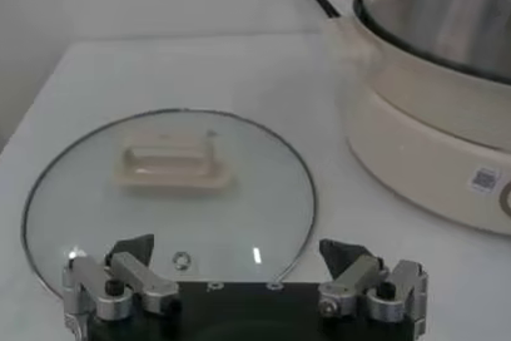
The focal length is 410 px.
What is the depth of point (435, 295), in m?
0.320
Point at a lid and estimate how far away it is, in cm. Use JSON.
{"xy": [184, 174], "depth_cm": 38.8}
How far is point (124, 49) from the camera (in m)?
0.665
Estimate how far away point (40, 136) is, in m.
0.498
